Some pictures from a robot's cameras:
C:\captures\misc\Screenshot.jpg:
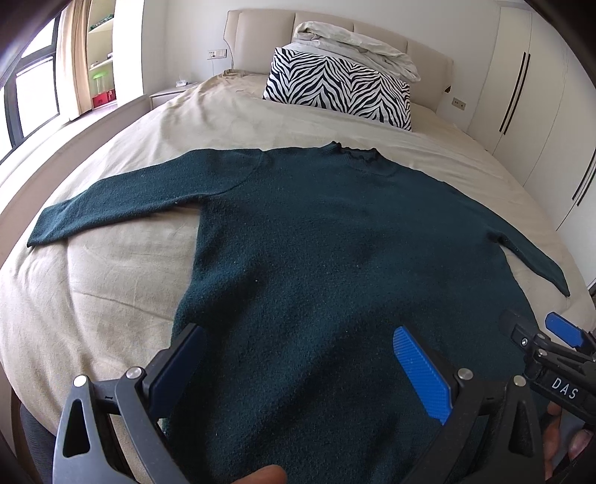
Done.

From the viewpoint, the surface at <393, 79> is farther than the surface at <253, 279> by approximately 51cm.
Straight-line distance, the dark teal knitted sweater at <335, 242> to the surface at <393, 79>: 99cm.
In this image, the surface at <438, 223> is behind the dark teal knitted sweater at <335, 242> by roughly 6cm.
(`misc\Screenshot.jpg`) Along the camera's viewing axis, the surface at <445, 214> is 34cm out.
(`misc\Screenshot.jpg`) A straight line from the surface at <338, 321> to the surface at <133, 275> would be 21cm long.
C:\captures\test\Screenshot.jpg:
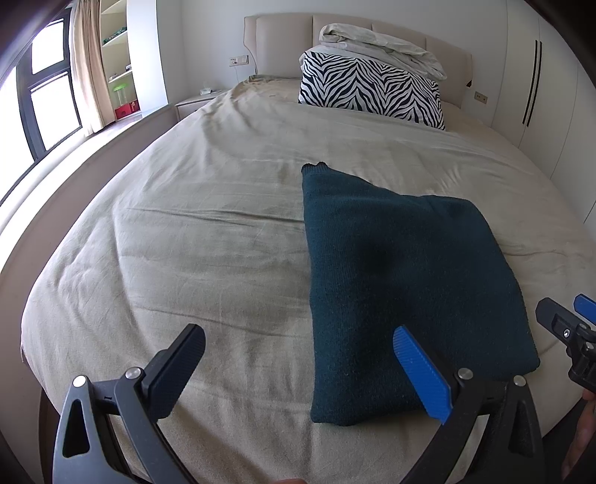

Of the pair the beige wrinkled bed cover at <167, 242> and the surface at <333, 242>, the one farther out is the beige wrinkled bed cover at <167, 242>.
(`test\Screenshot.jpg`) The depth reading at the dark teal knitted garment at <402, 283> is 17cm.
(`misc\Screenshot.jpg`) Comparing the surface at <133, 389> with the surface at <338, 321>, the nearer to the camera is the surface at <133, 389>.
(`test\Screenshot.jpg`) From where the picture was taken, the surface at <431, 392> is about 6cm away.
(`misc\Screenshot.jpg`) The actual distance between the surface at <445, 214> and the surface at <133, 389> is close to 44cm.
